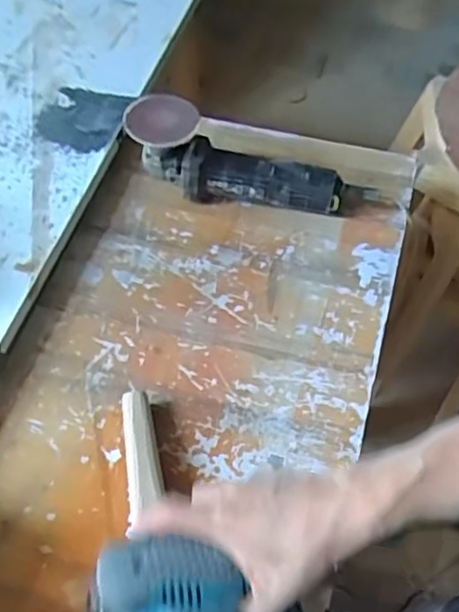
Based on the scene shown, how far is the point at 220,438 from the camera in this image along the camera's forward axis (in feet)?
2.348

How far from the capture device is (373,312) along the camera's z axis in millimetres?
830

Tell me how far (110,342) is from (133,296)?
0.253 ft

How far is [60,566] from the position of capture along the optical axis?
2.041ft

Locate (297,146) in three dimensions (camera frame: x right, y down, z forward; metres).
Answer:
(0.103, -0.228, 1.015)

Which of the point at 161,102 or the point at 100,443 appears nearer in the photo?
the point at 100,443

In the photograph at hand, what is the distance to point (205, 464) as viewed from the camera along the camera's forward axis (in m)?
0.693

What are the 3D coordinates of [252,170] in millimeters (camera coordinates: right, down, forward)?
(32, -170, 892)

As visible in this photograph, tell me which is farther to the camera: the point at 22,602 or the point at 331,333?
the point at 331,333

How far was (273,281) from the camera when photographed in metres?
0.858

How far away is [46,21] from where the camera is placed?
115.9 centimetres

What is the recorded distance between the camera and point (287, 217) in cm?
92.2

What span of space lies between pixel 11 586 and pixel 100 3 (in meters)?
0.974

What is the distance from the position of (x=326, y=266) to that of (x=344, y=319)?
85 millimetres

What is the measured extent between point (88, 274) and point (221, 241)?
0.185m

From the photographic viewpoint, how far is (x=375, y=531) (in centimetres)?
39.2

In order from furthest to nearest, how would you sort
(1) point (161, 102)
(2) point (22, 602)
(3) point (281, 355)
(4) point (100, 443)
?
(1) point (161, 102) > (3) point (281, 355) > (4) point (100, 443) > (2) point (22, 602)

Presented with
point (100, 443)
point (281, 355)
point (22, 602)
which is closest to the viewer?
point (22, 602)

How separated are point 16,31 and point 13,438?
731 millimetres

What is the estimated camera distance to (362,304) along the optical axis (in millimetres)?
838

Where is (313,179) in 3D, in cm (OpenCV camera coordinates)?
(11.3, -16.0, 89.4)

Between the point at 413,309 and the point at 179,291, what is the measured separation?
604 mm
